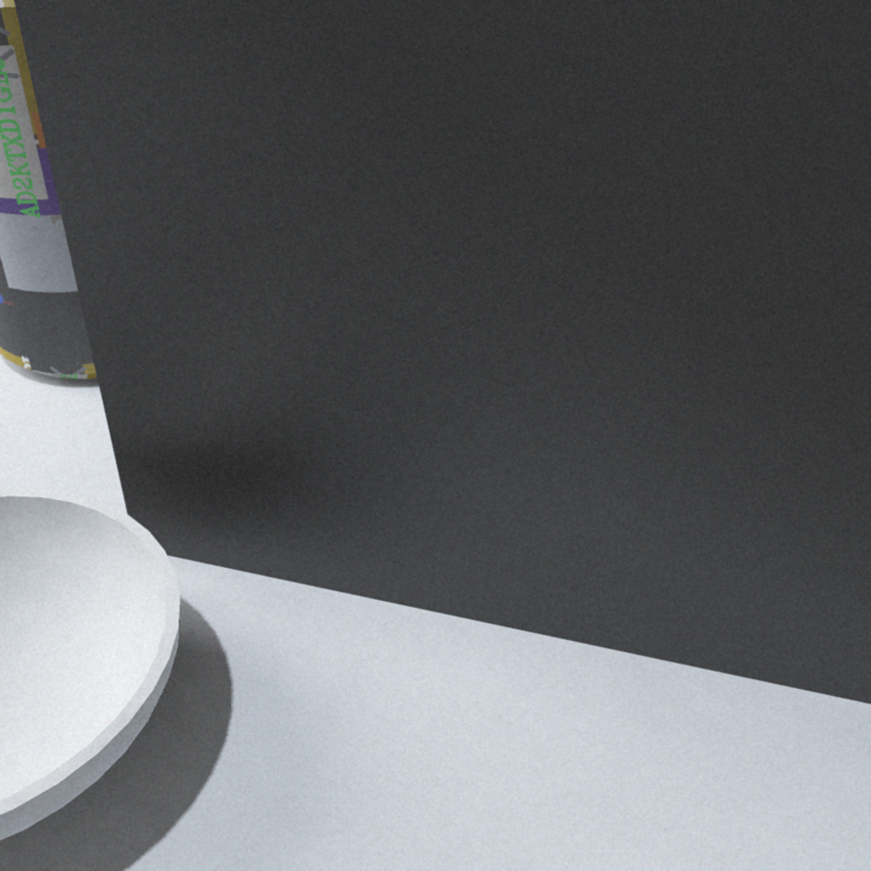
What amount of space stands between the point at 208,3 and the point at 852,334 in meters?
0.14

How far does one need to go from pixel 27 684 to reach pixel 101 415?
0.12 m

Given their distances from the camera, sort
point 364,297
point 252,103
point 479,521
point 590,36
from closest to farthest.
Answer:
point 590,36, point 252,103, point 364,297, point 479,521

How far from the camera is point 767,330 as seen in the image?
0.18 metres

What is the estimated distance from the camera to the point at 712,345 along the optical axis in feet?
0.61

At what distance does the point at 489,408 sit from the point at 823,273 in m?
0.07

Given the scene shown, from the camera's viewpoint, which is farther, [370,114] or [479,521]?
[479,521]

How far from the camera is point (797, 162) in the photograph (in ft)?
0.53

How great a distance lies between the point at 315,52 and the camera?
170 mm

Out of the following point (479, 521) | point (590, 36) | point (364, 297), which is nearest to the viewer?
point (590, 36)

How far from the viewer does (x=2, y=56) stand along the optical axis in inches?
10.21

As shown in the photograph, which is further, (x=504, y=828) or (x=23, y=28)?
(x=504, y=828)

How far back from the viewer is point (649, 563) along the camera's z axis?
22.5 centimetres

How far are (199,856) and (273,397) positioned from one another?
0.339 feet

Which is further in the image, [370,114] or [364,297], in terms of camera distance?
[364,297]

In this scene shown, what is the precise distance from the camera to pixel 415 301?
0.20m

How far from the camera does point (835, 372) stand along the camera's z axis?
184 millimetres

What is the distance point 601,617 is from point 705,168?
12.2 centimetres

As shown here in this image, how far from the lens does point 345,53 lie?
6.63 inches

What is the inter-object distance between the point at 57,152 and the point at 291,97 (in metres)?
0.06

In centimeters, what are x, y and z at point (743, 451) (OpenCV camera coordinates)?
(6.7, 0.4, 20.0)

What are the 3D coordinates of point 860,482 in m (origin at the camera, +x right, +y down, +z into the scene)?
(0.091, 0.010, 0.198)

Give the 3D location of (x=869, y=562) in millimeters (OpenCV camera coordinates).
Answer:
(99, 29, 210)
